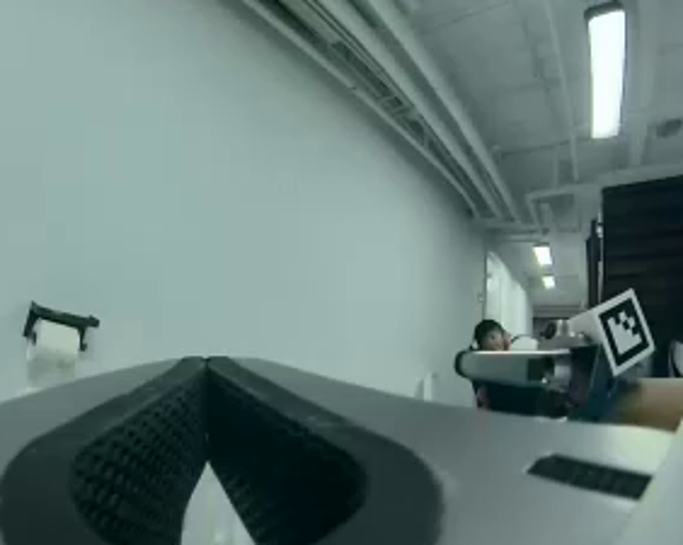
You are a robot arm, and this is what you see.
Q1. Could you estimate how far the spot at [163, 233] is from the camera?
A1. Depth: 1.032 metres.

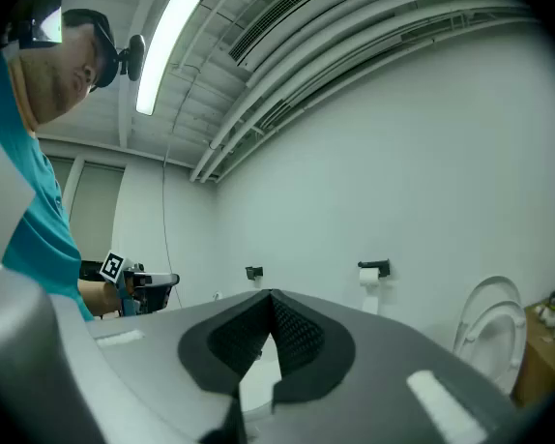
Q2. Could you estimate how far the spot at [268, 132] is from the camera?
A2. Depth: 1.479 metres.

